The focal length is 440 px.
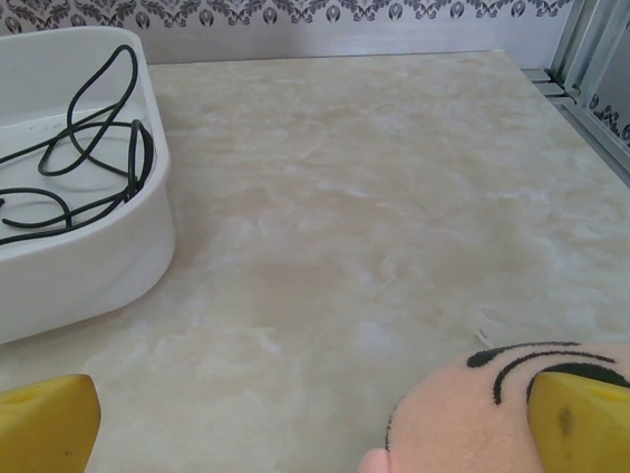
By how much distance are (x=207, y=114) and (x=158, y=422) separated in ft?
0.83

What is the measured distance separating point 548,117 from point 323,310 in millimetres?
262

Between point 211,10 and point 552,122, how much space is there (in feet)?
1.03

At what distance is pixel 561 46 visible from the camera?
441 mm

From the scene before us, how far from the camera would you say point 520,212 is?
0.891ft

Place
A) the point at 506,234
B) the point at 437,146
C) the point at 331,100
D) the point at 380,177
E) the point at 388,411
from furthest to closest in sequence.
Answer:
the point at 331,100 → the point at 437,146 → the point at 380,177 → the point at 506,234 → the point at 388,411

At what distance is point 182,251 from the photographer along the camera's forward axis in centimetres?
25.1

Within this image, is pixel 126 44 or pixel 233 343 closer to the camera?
pixel 233 343

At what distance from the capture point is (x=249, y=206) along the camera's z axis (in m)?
0.28

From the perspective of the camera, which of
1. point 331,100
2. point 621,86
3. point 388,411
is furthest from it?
point 621,86

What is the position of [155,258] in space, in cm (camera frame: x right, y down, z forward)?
(-8.0, 1.1, 21.8)

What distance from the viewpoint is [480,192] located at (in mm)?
286

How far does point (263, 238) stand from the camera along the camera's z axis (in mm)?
257

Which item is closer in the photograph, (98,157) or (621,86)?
(98,157)

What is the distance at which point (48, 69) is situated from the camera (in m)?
0.33

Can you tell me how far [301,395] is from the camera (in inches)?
7.48

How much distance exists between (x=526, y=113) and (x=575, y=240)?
0.15 metres

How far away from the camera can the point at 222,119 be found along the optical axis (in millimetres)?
353

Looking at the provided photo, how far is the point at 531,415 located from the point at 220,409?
0.425ft

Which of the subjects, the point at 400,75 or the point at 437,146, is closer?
the point at 437,146

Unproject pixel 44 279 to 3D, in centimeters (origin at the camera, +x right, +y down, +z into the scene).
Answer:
(-10.8, 1.7, 17.3)

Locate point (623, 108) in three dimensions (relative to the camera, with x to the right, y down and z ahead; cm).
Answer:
(28.7, -11.9, 40.3)

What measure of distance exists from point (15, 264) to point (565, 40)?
501 mm
